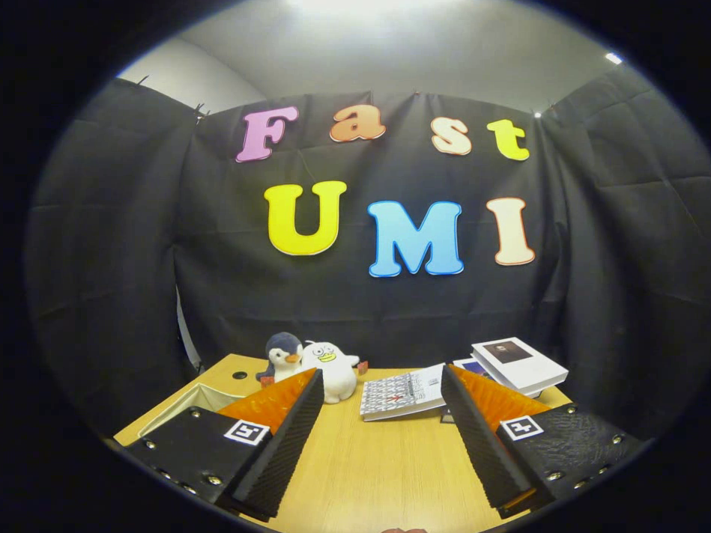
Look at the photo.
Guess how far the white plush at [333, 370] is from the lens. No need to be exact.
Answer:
Approx. 58 cm.
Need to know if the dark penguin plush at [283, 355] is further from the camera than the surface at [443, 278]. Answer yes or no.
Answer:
No.
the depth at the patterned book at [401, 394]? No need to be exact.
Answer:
Approx. 51 cm.
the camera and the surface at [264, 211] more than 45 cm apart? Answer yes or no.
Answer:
Yes.
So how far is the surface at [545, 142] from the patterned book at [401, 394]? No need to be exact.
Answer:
Approx. 136 cm.
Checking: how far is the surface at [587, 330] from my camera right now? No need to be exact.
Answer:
Approx. 55 cm.
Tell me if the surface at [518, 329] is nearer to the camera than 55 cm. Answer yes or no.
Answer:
No.
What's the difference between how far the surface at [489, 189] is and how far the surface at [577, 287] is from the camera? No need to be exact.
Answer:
Approx. 20 cm.
